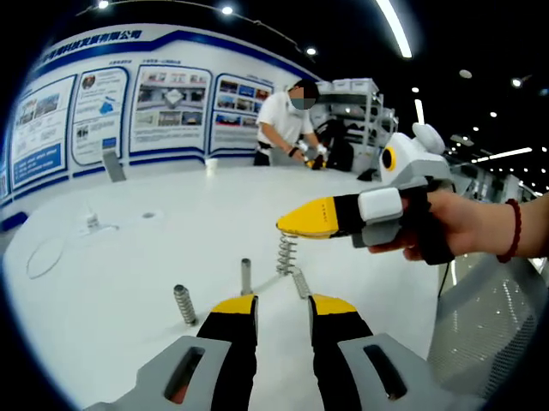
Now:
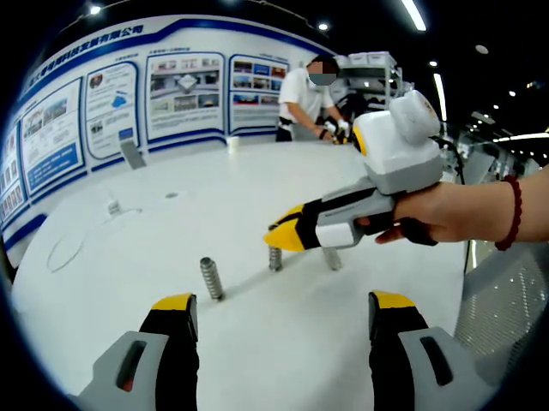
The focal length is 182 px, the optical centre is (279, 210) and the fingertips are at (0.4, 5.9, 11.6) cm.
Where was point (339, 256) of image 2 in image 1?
[307, 283]
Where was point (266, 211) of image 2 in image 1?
[239, 239]
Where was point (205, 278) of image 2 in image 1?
[178, 304]
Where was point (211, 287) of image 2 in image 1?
[184, 312]
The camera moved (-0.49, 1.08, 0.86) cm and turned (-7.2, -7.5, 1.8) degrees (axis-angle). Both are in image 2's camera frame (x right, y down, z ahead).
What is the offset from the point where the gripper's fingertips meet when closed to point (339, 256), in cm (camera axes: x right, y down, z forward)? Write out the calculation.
In image 1: (307, 283)
Lens distortion: small
With the camera's turn undone = (307, 283) rotated by (7.2, 7.5, -1.8) degrees = (332, 258)
Parallax in x = 332 - 339 = -7 px, too small to triangulate
Depth by eye ≈ 24.6 cm
Right of the camera ≈ 8.6 cm
Down from the camera ≈ 6.6 cm
Offset = (right, down, depth) - fingertips = (8.6, 6.6, 24.6) - (0.4, 5.9, 11.6) = (8.2, 0.7, 13.0) cm
If I closed now, would that point be between the fingertips? no
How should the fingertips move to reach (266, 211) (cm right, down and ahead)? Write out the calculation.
In image 1: (239, 239)
Lens distortion: small
With the camera's turn undone = (239, 239) rotated by (7.2, 7.5, -1.8) degrees = (264, 216)
Parallax in y = 216 - 211 = 5 px, too small to triangulate
Depth by eye ≈ 35.6 cm
Right of the camera = (x - centre x) * depth / focal length = (266 - 279) * 35.6 / 182 = -2.5 cm
Down from the camera = (y - centre y) * depth / focal length = (211 - 210) * 35.6 / 182 = 0.2 cm
Offset = (right, down, depth) - fingertips = (-2.5, 0.2, 35.6) - (0.4, 5.9, 11.6) = (-2.9, -5.7, 24.0) cm
If I closed now, would that point be between the fingertips? no
